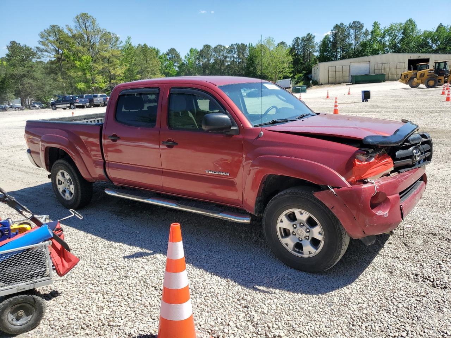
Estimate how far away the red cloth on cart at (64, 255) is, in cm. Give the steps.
Edge pixels: (50, 240), (78, 262)
Real size ≈ 33.1 cm
Size in pixels = √((78 - 50)² + (262 - 240)²) = 36 px
Focal length ≈ 340 px
Distance from the camera = focal length · real size / size in pixels = 340 · 33.1 / 36 = 312.6 cm
